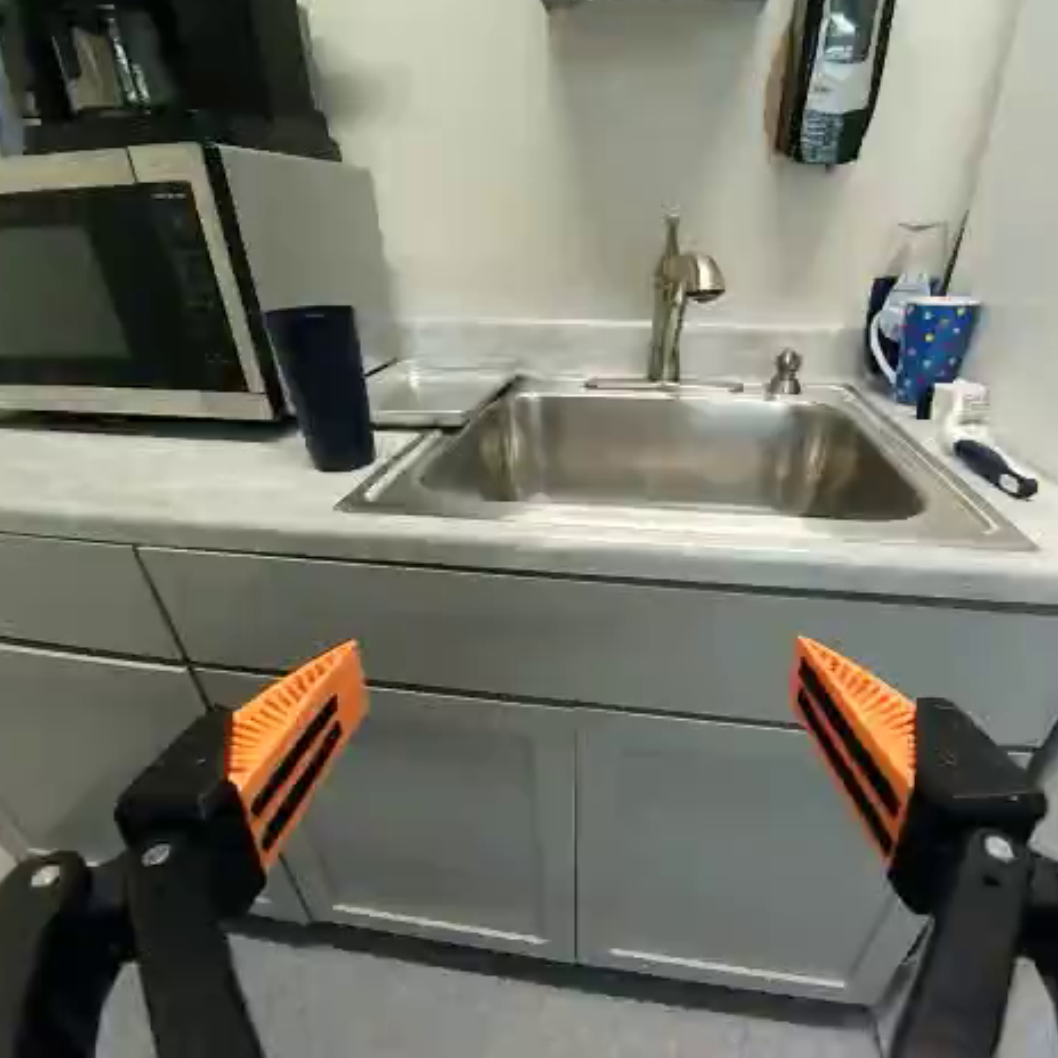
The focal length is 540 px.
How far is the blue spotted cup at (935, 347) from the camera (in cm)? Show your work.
True span ≈ 12.1 cm
Edges: (927, 391), (945, 297)
Span in pixels = √((945 - 927)² + (391 - 297)²) = 96 px
Depth = focal length × true span / span in pixels = 540 × 12.1 / 96 = 68.1 cm
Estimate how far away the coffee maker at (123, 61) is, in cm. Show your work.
True span ≈ 33.5 cm
Edges: (5, 61), (306, 61)
Span in pixels = 306 - 5 = 301 px
Depth = focal length × true span / span in pixels = 540 × 33.5 / 301 = 60.1 cm
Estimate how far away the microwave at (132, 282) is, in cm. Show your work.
True span ≈ 30.0 cm
Edges: (132, 147), (132, 413)
Span in pixels = 413 - 147 = 266 px
Depth = focal length × true span / span in pixels = 540 × 30.0 / 266 = 60.9 cm
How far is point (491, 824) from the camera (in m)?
0.702
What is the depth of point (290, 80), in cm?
68.1
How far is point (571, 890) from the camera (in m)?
0.756
